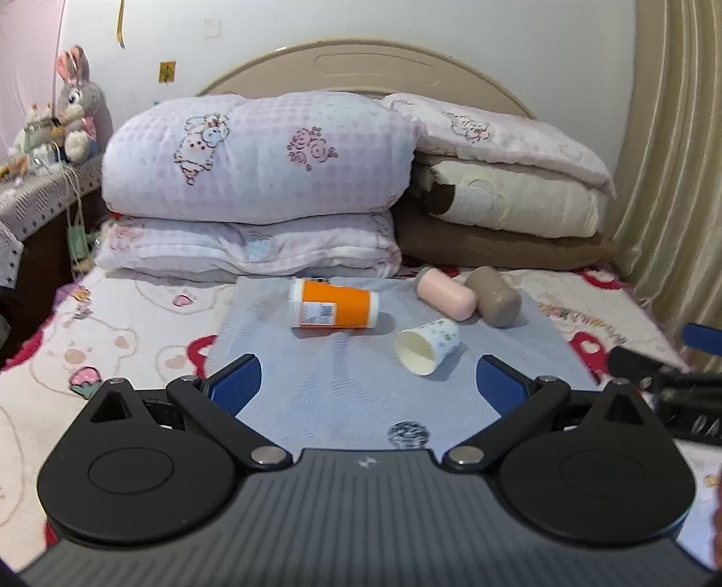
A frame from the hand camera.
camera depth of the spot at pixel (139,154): 47.8 cm
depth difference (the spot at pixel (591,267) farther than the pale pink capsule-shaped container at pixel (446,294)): 24.5 cm
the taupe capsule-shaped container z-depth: 54.3 cm
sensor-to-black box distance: not in this picture
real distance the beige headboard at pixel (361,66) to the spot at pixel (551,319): 88.3 cm
